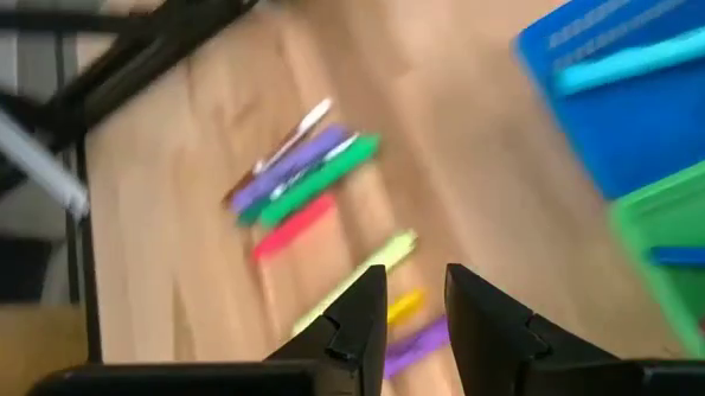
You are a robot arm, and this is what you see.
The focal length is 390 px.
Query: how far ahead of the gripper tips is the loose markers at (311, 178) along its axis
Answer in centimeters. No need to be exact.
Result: approx. 22 cm
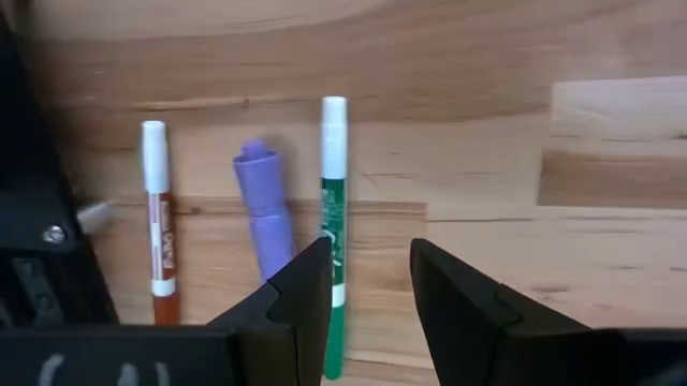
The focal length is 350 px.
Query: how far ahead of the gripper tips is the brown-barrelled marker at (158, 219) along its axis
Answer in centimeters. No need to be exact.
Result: approx. 5 cm
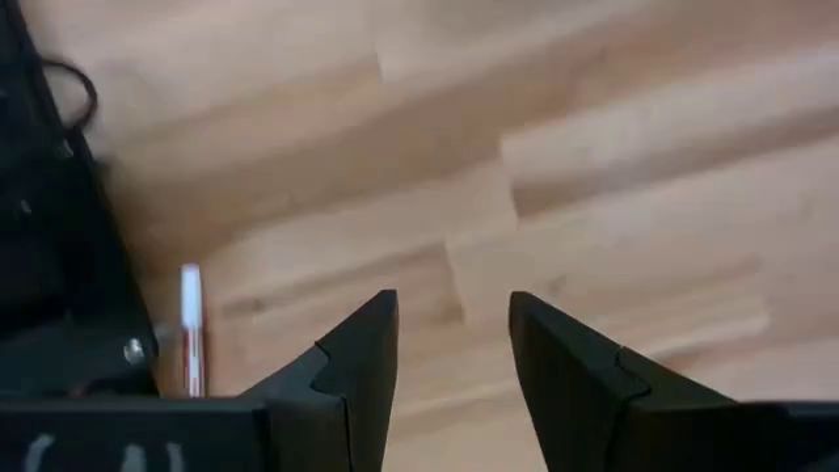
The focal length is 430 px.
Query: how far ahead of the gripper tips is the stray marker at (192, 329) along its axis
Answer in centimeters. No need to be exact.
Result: approx. 11 cm
